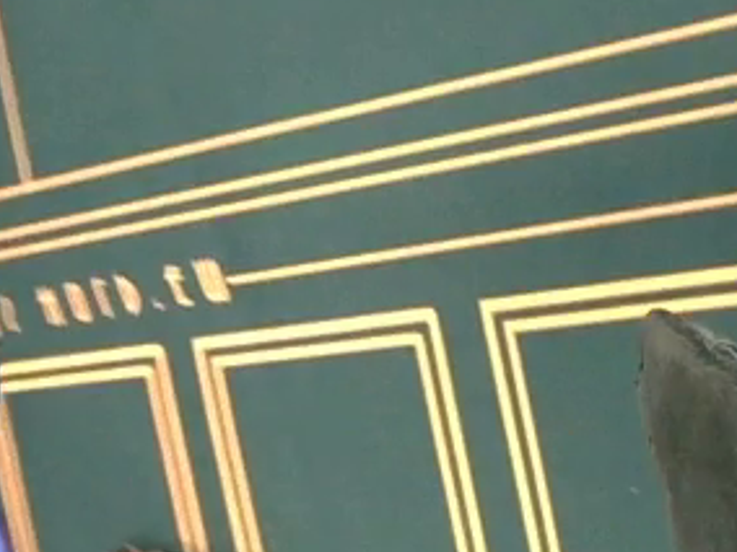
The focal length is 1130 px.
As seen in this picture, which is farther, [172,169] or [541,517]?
[172,169]

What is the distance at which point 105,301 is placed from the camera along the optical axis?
352 millimetres

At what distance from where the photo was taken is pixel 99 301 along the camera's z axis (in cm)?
35.4

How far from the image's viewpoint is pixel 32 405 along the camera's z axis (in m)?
0.374

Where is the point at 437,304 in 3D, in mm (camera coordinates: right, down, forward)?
(18, 7, 301)

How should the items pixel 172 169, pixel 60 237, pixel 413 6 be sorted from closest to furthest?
pixel 413 6 → pixel 172 169 → pixel 60 237

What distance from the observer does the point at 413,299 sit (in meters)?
0.304

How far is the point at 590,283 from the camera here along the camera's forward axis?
11.11 inches

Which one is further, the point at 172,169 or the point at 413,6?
the point at 172,169

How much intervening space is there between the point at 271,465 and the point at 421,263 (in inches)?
3.16

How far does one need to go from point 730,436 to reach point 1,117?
294 mm

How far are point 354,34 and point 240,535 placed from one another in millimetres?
154

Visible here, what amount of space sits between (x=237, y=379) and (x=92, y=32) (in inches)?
4.50

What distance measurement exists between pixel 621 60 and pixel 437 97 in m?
0.048

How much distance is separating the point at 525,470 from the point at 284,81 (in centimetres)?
12.3

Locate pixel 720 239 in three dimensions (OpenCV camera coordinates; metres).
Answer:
(0.081, -0.009, 0.266)

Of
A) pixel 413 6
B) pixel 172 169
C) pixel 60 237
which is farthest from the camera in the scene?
pixel 60 237

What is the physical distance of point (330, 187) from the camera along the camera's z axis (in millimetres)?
310

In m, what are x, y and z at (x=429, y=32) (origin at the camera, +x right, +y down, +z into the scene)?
(0.015, -0.063, 0.288)

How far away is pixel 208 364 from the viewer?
0.339m

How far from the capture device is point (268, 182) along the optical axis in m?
0.318

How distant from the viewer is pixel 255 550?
343mm

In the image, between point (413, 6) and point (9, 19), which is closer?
point (413, 6)
